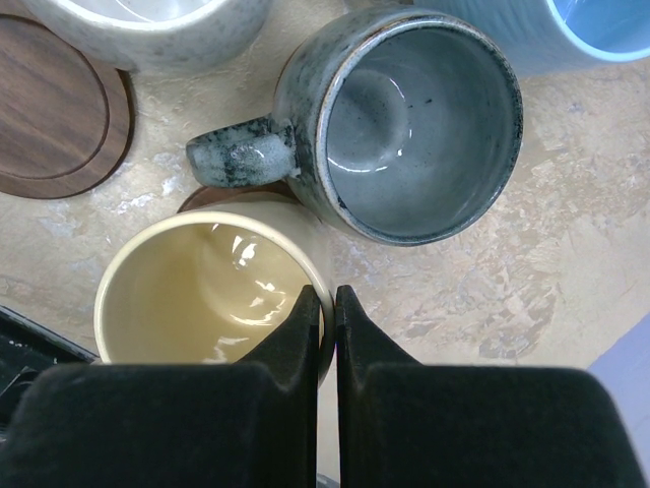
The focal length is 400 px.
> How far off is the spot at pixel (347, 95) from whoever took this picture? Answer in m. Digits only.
0.206
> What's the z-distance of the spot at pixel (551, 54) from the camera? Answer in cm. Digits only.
15.4
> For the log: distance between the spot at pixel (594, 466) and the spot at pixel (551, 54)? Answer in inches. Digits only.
6.6
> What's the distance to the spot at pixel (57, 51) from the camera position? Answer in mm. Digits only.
174
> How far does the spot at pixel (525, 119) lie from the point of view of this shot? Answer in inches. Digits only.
9.9
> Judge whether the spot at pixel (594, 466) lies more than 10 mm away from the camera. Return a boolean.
True
